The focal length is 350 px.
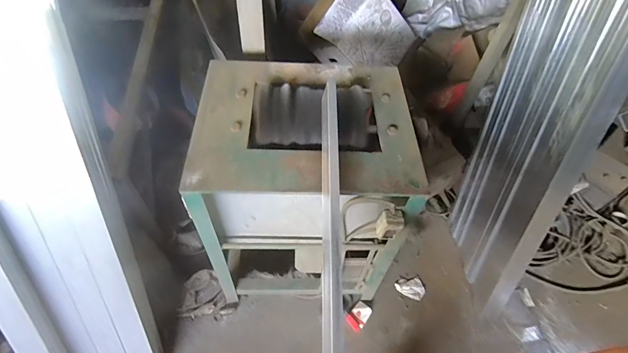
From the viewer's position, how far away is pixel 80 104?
2.620ft

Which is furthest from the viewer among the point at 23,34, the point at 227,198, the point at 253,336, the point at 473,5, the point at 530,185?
the point at 473,5

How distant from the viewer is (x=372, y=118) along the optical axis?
38.28 inches

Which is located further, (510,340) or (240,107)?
(510,340)

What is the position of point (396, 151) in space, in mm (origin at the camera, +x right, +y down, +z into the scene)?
(210, -65, 903)

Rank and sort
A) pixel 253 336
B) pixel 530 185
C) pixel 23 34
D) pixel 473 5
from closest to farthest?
pixel 23 34 < pixel 530 185 < pixel 253 336 < pixel 473 5

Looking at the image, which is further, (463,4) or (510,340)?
(463,4)

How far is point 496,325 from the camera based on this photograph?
136.5 cm

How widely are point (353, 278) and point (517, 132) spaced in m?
0.74

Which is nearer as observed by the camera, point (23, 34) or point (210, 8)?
point (23, 34)

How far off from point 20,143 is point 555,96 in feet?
4.47

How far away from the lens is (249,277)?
139.1 cm

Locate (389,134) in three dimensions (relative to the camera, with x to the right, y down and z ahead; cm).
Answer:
(20.0, -11.1, 93.5)

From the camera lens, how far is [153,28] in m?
1.30

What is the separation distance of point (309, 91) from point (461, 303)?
104.2 cm

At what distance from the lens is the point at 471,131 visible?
1576mm

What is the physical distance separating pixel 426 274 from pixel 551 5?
1.02 metres

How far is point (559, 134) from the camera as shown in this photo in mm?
1009

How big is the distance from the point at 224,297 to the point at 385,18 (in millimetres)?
1429

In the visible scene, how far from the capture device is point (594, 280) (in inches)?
58.07

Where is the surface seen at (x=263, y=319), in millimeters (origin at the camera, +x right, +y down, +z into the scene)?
(-184, 524, 1299)

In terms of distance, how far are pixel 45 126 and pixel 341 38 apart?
125.0 cm

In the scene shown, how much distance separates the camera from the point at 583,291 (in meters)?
1.45
